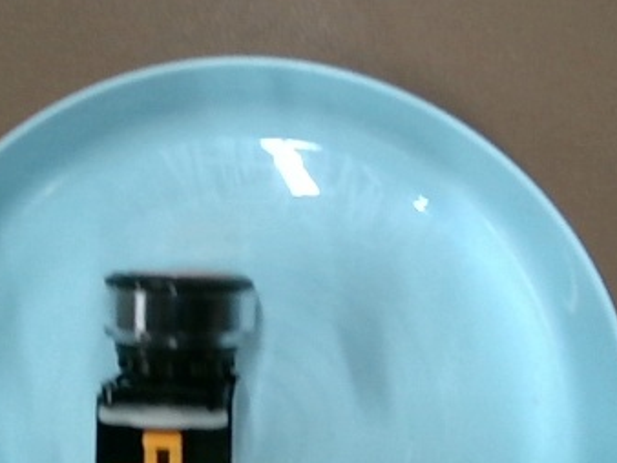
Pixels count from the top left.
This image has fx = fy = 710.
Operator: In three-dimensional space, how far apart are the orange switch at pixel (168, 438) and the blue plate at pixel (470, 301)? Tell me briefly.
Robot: Best guess: 8.1 centimeters.
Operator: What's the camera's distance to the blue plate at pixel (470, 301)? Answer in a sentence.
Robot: It's roughly 18.0 centimeters from the lens.
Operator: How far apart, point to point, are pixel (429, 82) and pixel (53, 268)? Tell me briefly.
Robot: About 10.8 centimeters, straight-line.
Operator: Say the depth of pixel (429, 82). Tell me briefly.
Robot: Roughly 18.5 centimeters.
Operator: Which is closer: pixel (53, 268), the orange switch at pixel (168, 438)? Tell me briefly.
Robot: The orange switch at pixel (168, 438), it seems.
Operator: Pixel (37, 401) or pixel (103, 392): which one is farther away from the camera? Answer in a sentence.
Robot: It's pixel (37, 401).
